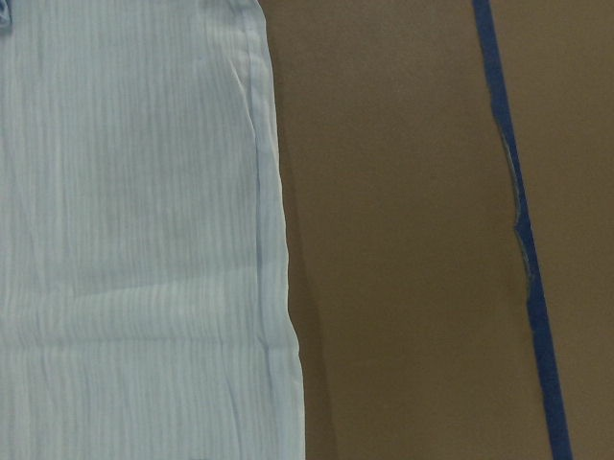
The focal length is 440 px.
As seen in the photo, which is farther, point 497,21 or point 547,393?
point 497,21

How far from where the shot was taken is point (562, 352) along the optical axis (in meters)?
0.23

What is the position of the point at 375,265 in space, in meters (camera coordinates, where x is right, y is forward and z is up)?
(0.037, 0.244, -0.021)

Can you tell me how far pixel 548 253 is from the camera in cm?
23.8

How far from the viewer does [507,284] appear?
0.24m

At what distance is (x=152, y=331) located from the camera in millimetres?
249

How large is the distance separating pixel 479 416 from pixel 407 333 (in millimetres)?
56

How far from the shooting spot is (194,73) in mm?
263

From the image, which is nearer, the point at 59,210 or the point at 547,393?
the point at 547,393

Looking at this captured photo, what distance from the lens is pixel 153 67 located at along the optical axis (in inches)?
10.46

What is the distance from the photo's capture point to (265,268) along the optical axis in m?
0.25

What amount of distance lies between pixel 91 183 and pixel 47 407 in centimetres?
13.1

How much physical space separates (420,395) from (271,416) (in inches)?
3.18

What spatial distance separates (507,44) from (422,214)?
0.357ft

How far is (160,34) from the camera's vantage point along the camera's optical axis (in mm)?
268

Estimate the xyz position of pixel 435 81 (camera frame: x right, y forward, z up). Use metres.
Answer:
(0.072, 0.253, 0.084)

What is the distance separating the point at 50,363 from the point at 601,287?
30.6 cm

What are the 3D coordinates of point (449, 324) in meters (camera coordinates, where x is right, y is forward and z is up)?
(0.076, 0.238, -0.051)

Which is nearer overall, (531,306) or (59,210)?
(531,306)

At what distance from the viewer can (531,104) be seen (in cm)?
24.7

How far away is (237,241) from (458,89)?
0.15m
